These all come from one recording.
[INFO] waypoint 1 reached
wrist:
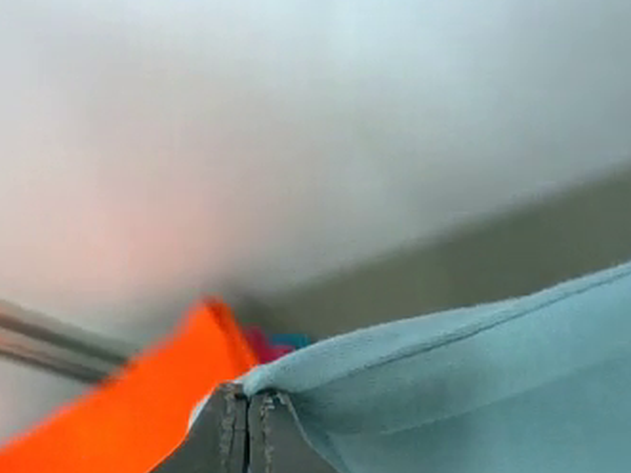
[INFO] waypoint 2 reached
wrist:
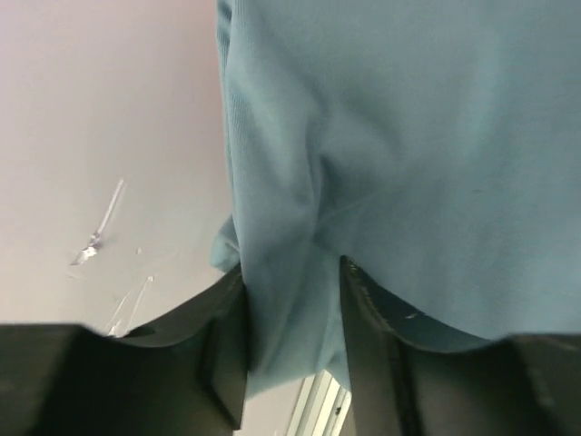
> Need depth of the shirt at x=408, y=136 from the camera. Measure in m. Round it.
about 0.15 meters
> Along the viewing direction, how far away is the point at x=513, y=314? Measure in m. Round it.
about 0.17 meters
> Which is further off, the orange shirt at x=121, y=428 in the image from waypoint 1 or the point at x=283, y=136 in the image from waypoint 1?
the orange shirt at x=121, y=428 in the image from waypoint 1
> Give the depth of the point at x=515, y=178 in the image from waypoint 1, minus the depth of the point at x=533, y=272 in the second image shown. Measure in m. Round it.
0.26 meters
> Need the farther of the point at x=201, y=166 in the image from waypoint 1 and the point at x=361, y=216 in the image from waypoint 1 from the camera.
the point at x=361, y=216 in the image from waypoint 1
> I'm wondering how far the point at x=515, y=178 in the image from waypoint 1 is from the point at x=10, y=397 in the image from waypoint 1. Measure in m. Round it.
about 0.35 meters
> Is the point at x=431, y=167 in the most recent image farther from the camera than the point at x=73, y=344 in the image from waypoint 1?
no
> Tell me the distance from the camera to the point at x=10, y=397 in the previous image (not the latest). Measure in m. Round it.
about 0.48 meters
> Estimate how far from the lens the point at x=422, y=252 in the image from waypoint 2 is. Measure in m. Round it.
about 0.17 meters
